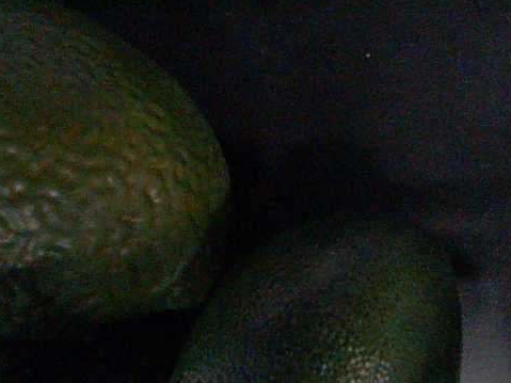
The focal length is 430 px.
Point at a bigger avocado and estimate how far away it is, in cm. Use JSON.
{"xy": [75, 158], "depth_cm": 6.5}
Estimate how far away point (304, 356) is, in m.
0.068
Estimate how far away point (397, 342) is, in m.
0.071
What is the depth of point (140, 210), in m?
0.070
